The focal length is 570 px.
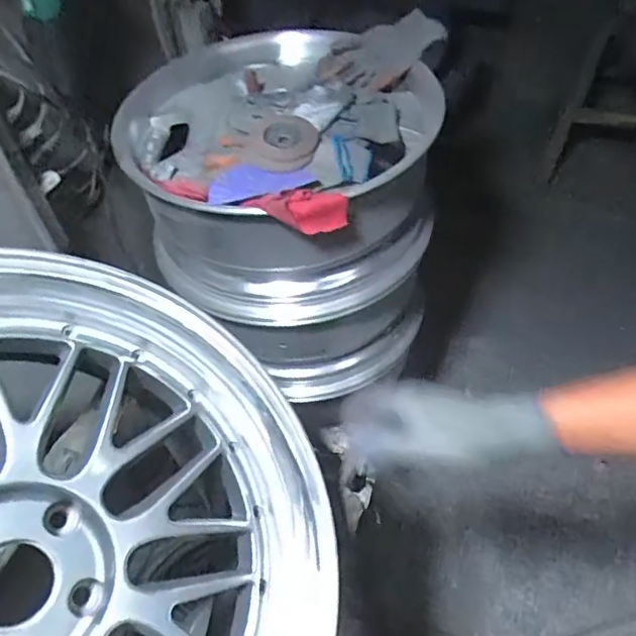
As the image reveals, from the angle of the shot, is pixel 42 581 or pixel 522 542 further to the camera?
pixel 522 542

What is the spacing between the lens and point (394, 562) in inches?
47.01

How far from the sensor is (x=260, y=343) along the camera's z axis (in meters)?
0.931

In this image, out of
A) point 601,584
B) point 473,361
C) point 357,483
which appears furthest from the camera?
point 473,361

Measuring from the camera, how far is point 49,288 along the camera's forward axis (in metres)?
0.496

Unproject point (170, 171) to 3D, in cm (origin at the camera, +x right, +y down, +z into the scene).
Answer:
(-21.4, -21.3, 82.2)

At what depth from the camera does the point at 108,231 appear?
1.082 meters

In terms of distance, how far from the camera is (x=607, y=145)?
5.734ft

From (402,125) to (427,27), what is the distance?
164 millimetres

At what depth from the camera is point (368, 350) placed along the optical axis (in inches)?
41.42

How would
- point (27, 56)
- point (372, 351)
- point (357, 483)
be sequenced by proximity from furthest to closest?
1. point (372, 351)
2. point (27, 56)
3. point (357, 483)

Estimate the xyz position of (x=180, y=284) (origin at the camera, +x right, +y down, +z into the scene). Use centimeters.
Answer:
(-22.7, -5.6, 93.4)

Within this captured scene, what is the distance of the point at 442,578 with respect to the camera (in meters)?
1.195

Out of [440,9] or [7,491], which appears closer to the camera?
[7,491]

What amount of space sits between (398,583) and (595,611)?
1.292 ft

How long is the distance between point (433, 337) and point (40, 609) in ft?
5.020

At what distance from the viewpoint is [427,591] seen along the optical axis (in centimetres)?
117.5

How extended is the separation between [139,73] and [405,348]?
70.0cm

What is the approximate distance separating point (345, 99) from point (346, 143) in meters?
0.083

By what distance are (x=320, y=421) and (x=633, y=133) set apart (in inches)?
53.31

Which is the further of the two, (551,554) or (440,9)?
(440,9)

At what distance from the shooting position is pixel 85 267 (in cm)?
49.5

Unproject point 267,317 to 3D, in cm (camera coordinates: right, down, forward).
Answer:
(-7.9, -0.1, 88.2)
